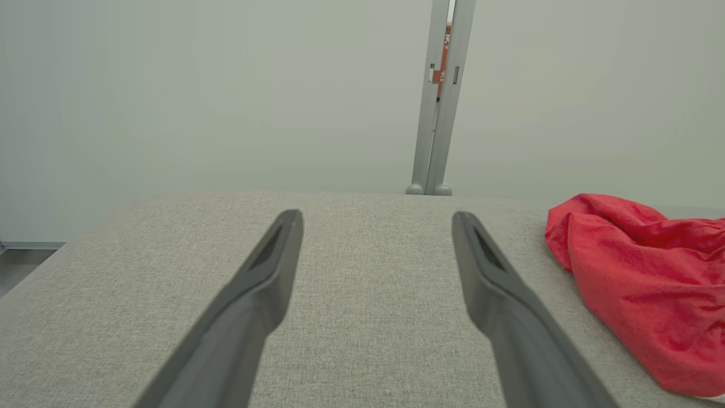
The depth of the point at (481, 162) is 80.4 centimeters.
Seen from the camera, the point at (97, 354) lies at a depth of 25.0 centimeters.
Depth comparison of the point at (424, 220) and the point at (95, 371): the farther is the point at (424, 220).
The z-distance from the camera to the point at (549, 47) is 69.5 centimeters.
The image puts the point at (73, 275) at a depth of 33.0 centimeters.
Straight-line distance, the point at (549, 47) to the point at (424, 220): 51.5 centimeters.
